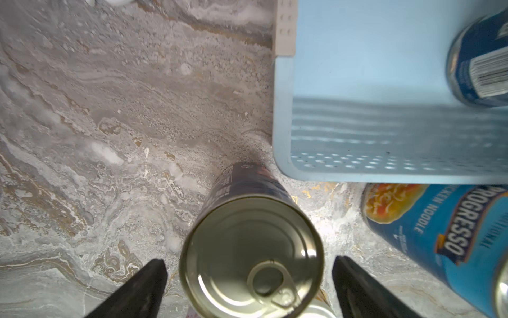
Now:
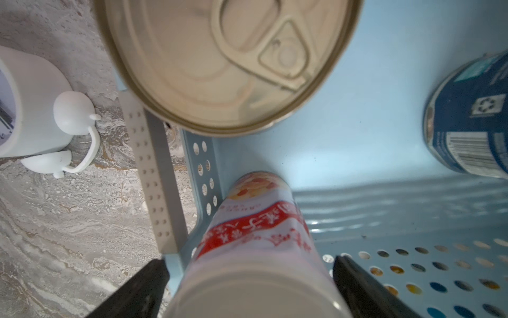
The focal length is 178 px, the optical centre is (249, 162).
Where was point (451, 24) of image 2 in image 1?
out of view
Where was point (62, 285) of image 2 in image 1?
[49, 144]
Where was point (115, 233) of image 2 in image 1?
[139, 92]
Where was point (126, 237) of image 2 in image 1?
[151, 100]
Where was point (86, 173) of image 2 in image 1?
[124, 11]
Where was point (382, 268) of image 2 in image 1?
[402, 161]
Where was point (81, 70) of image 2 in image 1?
out of view
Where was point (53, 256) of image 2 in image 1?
[47, 105]
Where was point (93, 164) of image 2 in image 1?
[135, 3]
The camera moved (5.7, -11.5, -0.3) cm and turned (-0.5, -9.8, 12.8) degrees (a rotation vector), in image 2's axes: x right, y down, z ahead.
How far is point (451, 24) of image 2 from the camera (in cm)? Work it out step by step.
In image 1: out of view, so can't triangulate
Depth ≈ 13.2 cm
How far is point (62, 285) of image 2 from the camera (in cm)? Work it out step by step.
In image 1: (49, 144)
Lens distortion: small, but non-square pixels can throw off triangulation
Depth ≈ 21.2 cm
